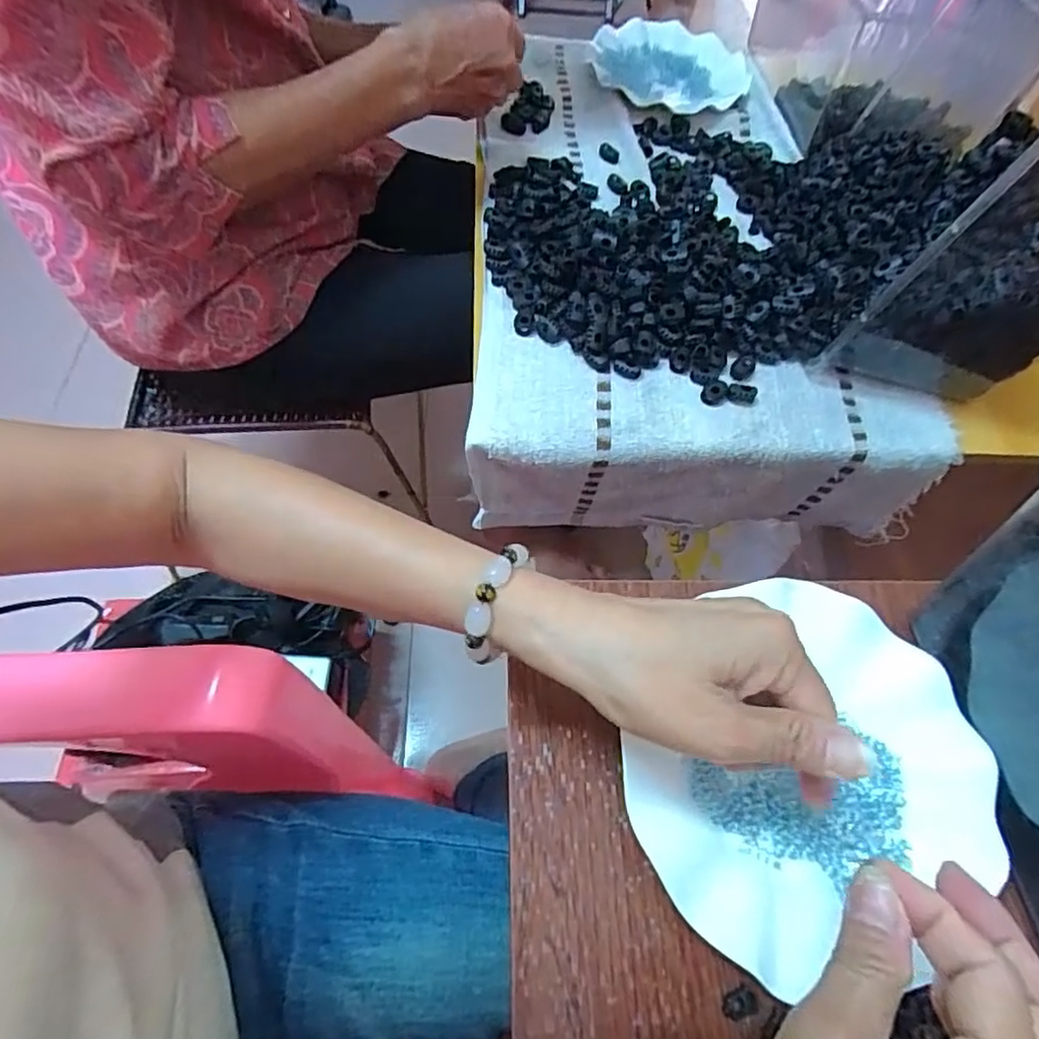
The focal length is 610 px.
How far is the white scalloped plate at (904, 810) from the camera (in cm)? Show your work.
Edges: (762, 580), (928, 885)
Physical size ≈ 17.4 cm
Size in the image = √((928 - 762)² + (885 - 580)²) = 347 px
Distance = focal length · physical size / size in the image = 610 · 17.4 / 347 = 30.6 cm
